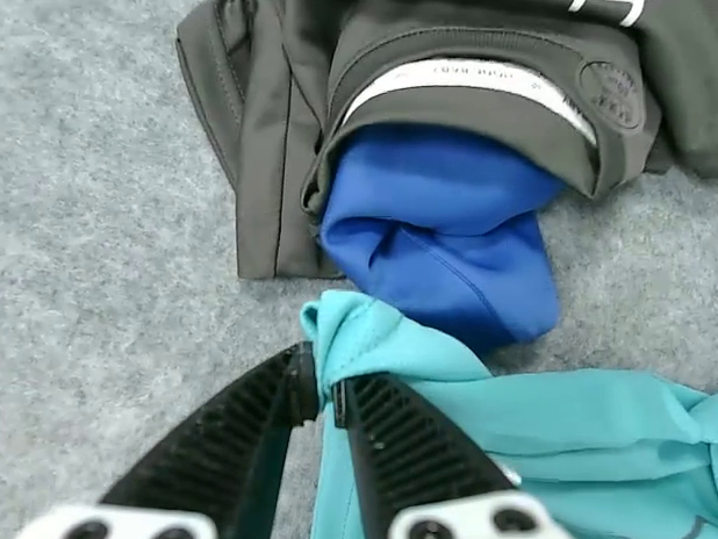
estimated depth of the blue shirt at pixel (447, 227):
194 millimeters.
the dark olive shirt at pixel (447, 63) distance to camera:
181 millimeters.
depth at the surface at (176, 12):
222 millimeters.
farther of the surface at (258, 35) and the surface at (383, 141):
The surface at (258, 35).
the surface at (87, 365) camera range:
193 millimeters.
